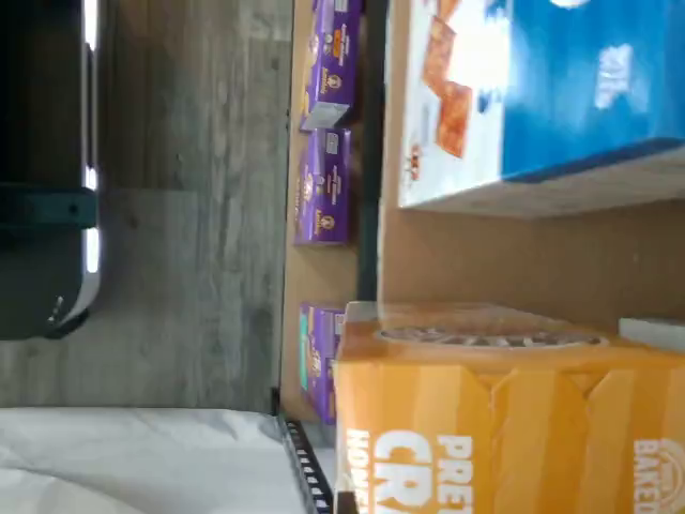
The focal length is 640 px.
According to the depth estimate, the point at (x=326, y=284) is 39.7 inches from the camera.
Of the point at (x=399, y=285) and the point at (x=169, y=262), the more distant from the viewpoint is the point at (x=169, y=262).
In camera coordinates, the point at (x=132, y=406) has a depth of 40.1 inches.
